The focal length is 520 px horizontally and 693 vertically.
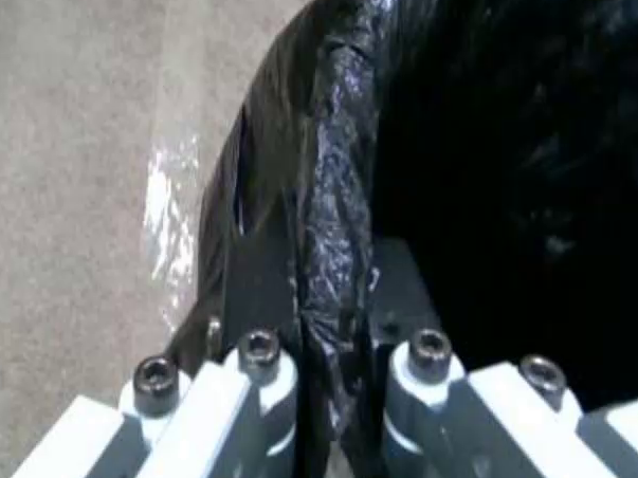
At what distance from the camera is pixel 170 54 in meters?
0.509

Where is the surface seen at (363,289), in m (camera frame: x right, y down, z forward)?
(0.008, 0.007, 0.101)

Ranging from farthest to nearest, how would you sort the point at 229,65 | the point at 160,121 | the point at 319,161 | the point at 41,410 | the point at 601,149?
the point at 229,65, the point at 160,121, the point at 41,410, the point at 601,149, the point at 319,161

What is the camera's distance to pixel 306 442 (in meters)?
0.093

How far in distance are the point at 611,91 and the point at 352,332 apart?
0.148 metres

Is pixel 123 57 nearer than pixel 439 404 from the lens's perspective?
No

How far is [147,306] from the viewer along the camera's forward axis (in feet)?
1.297

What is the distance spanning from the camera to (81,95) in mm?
457

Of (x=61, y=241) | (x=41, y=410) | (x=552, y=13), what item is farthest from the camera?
(x=61, y=241)

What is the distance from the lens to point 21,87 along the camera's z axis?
0.441 meters

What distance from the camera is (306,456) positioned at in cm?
9.3

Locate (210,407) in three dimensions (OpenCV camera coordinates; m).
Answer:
(-0.016, 0.019, 0.075)

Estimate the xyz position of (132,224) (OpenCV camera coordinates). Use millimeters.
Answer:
(-157, -9, 420)

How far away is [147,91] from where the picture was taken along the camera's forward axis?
0.481 m

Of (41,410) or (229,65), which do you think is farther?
(229,65)

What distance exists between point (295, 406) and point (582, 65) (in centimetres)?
15.4

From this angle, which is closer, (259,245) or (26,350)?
(259,245)

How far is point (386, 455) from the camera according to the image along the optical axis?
3.59 inches

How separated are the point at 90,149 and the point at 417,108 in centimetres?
35.2

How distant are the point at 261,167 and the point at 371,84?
3.7 cm

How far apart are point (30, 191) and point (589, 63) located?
396 mm

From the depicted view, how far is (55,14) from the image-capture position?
487 mm

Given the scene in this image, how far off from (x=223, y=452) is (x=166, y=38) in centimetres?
50.2
